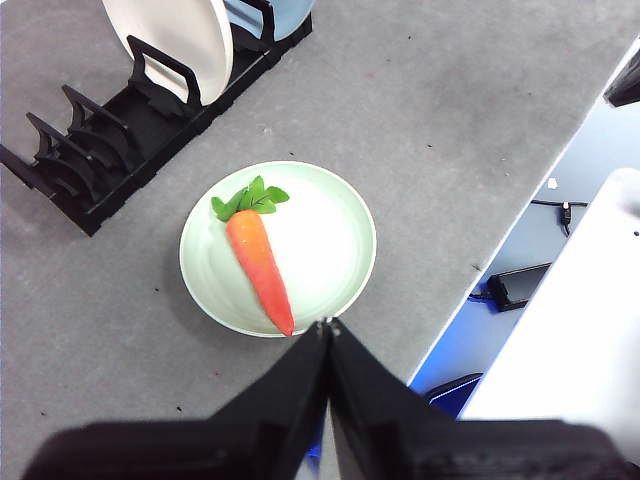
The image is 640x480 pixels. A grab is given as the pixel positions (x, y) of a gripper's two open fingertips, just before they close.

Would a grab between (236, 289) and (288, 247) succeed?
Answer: Yes

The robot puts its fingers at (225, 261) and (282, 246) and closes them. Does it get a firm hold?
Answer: Yes

